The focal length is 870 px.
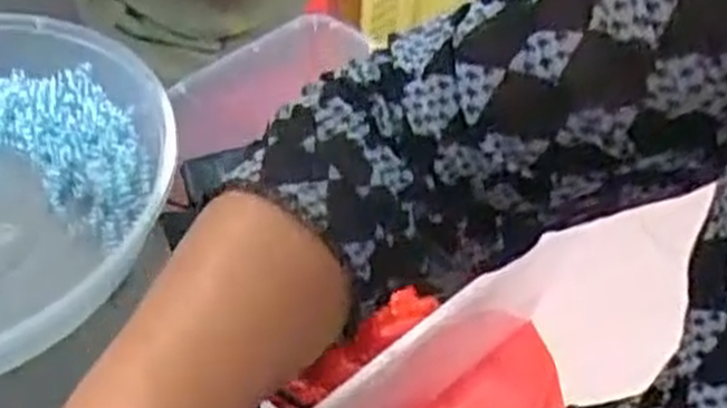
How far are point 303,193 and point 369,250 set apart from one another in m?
0.032

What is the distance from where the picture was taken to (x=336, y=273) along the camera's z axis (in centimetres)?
29.9

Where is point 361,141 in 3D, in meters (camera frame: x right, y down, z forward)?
(-0.002, -0.022, 0.320)

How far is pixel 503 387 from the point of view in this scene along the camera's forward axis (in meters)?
0.663

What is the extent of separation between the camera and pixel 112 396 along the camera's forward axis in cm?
22.1

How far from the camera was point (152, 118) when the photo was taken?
0.414 m

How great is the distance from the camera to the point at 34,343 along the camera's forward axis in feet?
1.056

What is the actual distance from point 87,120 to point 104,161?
32mm

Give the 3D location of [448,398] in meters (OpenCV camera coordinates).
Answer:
(0.060, 0.144, 0.659)

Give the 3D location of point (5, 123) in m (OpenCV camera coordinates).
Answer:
(-0.184, -0.043, 0.429)

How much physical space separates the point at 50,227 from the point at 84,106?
0.072 meters

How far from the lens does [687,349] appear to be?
295 mm

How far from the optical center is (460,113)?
12.13 inches

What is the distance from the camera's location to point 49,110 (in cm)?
42.9

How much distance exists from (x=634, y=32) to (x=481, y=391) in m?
0.431

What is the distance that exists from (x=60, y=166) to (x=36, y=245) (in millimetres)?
44

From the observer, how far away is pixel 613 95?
282 mm
